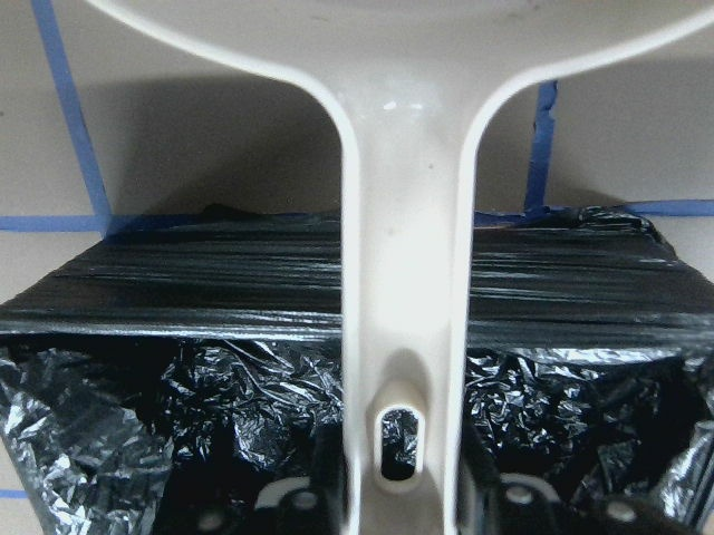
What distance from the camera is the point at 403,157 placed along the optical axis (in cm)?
13.7

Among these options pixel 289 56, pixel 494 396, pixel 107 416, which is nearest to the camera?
pixel 289 56

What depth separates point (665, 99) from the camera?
0.803 ft

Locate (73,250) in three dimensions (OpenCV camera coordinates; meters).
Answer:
(-0.167, -0.011, 0.302)

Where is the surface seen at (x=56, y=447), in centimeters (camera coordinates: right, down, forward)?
(-13.1, 7.7, 22.3)

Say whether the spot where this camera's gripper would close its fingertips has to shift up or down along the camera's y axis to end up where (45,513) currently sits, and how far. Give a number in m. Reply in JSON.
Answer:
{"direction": "down", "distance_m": 0.054}

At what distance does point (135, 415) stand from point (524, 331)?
0.568ft

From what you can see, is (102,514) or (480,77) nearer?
(480,77)

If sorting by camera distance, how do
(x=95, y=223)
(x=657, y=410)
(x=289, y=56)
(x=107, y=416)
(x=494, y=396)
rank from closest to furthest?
(x=289, y=56) < (x=107, y=416) < (x=657, y=410) < (x=95, y=223) < (x=494, y=396)

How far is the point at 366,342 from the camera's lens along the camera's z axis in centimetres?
14.3

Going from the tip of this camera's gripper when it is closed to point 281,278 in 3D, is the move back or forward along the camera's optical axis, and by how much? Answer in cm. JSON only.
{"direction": "forward", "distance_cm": 6.4}

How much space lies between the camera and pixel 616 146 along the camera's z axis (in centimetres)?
25.7

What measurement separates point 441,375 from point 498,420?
0.197m

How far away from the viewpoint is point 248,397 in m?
0.330

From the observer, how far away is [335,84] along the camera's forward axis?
0.134 metres

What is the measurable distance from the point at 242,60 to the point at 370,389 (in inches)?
3.70

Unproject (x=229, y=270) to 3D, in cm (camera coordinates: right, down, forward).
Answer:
(-5.8, 0.0, 23.3)

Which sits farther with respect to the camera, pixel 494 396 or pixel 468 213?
pixel 494 396

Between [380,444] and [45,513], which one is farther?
[45,513]

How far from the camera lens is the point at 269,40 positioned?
0.463ft

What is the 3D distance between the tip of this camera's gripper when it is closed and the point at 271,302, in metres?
0.079

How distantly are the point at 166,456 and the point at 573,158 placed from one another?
0.253 m

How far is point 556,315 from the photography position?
0.191 meters

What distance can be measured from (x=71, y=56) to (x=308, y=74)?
0.587 feet

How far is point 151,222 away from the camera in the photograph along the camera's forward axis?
29.0 centimetres

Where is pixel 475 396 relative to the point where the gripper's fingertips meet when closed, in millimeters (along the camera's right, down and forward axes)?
(59, 20, 156)

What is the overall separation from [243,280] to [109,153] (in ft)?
0.378
